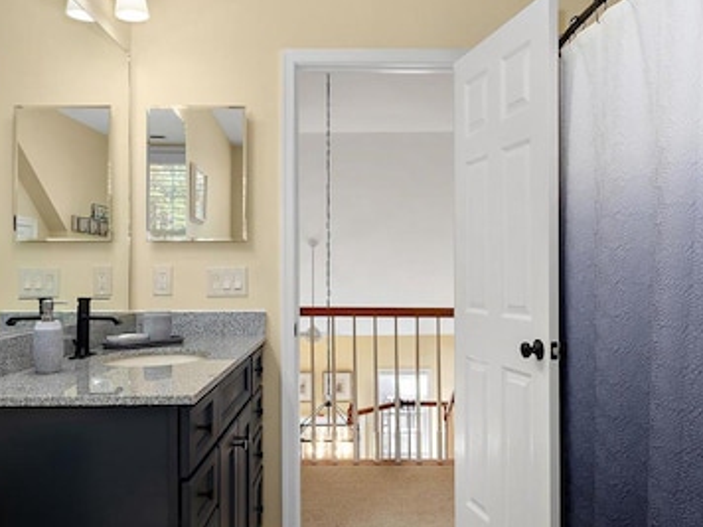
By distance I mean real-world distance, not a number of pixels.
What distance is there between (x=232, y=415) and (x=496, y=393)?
977mm

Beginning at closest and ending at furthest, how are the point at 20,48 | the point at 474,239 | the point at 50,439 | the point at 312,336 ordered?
the point at 50,439
the point at 20,48
the point at 474,239
the point at 312,336

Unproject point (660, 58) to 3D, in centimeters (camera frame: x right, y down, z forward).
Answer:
(78, -52, 165)

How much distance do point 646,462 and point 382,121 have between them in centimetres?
526

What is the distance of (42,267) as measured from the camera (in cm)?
210

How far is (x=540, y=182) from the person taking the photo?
2116 mm

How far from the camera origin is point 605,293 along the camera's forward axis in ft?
6.18

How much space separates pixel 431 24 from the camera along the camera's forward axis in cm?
285

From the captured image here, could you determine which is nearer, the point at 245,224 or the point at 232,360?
the point at 232,360

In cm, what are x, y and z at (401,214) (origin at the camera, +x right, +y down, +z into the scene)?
(56, -54, 723)

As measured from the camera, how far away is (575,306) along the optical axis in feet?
6.76

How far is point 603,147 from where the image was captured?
75.2 inches

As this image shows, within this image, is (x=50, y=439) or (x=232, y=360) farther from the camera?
(x=232, y=360)

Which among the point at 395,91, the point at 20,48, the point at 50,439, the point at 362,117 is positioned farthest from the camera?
the point at 362,117

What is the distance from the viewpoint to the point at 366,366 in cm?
828

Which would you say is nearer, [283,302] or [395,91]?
[283,302]

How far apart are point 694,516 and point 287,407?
1.69 meters

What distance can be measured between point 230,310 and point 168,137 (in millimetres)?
786

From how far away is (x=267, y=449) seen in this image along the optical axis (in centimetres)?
278

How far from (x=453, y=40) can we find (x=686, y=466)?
200 centimetres

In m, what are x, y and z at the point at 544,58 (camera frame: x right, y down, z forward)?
(0.62, -0.66, 2.11)

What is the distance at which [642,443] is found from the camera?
1709 millimetres

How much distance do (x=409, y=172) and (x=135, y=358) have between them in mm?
5278
